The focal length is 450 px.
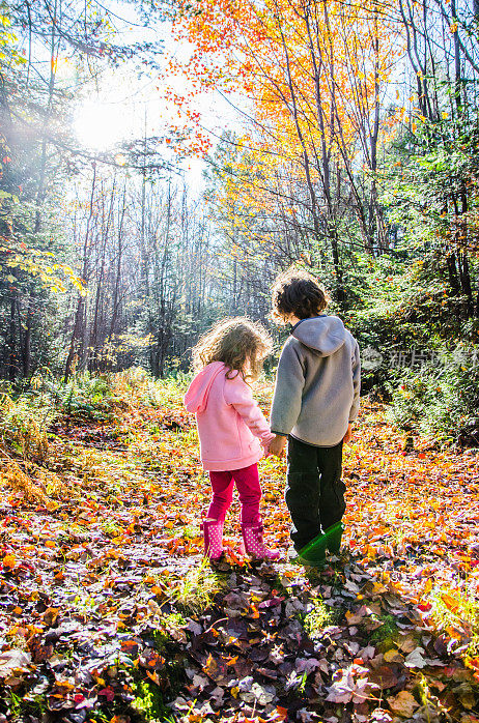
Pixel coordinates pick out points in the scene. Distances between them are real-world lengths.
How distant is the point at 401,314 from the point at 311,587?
6.72 m

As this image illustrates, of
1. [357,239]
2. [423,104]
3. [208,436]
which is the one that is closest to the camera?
[208,436]

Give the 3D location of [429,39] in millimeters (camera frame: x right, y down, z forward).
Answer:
(3597, -6082, 8344)

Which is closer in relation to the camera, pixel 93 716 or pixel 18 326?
pixel 93 716

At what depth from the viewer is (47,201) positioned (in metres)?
11.7

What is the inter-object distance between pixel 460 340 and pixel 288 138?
323 inches

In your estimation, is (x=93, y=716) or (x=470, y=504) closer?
(x=93, y=716)

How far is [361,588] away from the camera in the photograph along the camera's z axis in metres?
2.96

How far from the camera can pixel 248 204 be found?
14548mm

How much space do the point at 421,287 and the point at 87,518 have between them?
22.0ft

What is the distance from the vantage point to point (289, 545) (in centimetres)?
380

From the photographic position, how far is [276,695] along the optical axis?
2152mm

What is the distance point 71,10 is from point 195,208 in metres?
26.8

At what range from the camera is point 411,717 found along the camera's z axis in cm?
192

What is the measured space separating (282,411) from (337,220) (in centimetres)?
832

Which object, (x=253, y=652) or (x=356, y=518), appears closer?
(x=253, y=652)

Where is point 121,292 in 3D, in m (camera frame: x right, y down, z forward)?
(-6.63, -3.90, 25.50)

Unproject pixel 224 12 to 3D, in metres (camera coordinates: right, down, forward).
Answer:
(-0.37, -8.63, 11.05)

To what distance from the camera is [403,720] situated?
1905 mm

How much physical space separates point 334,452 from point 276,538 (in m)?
1.18

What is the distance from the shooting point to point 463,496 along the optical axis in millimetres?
4917

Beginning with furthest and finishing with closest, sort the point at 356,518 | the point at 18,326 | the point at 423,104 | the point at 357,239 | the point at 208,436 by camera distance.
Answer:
the point at 18,326 → the point at 357,239 → the point at 423,104 → the point at 356,518 → the point at 208,436

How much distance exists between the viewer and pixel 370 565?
3.32 meters
